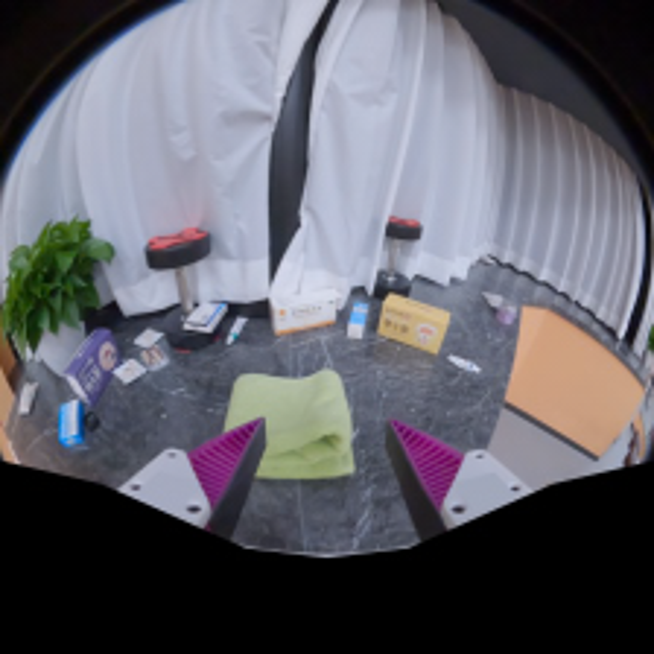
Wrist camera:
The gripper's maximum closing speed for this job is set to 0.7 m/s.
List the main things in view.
In view are a folded green cloth, several boxes and small packets, a leafy plant, two red-and-black padded stools, white curtains and two gripper fingers.
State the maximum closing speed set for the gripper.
The maximum closing speed is set to 0.7 m/s.
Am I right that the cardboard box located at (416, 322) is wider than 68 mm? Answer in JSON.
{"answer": true}
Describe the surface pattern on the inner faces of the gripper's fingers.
Parallel purple ridges
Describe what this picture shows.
A two-fingered gripper faces a folded green cloth on a dark marbled surface, with small boxes and packets, a leafy plant and white curtains behind it.
